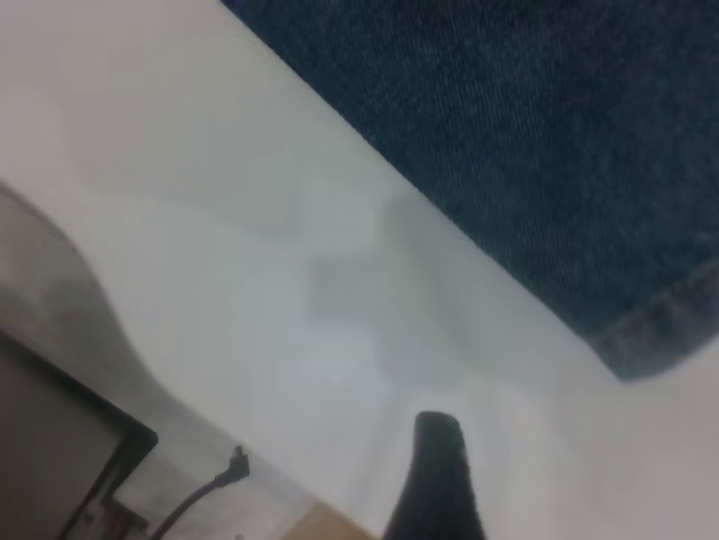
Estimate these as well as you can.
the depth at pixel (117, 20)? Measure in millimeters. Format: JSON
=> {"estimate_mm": 168}
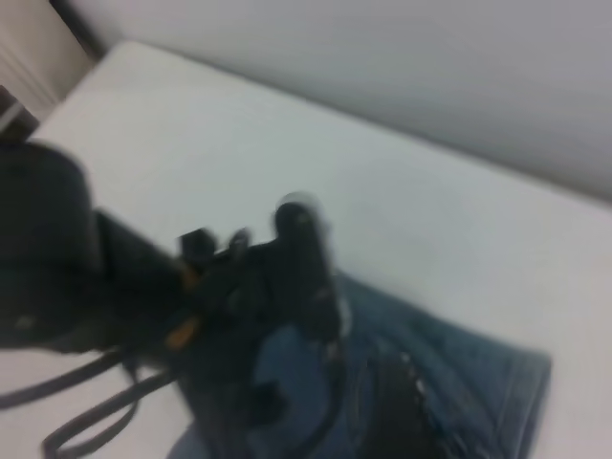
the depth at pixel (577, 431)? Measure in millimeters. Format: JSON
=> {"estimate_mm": 412}
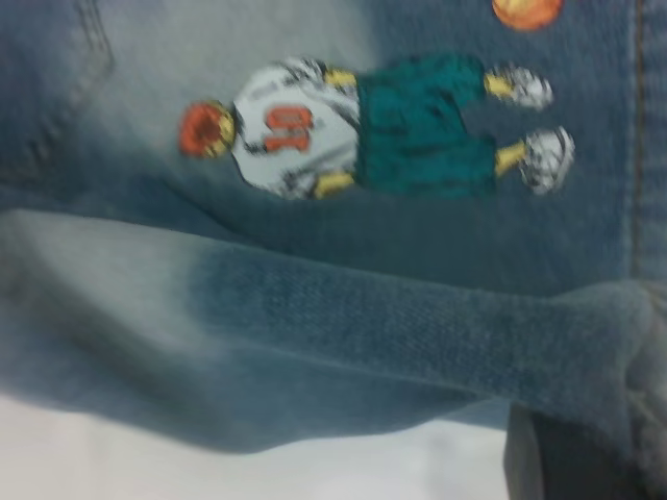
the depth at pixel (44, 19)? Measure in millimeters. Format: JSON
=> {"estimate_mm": 322}
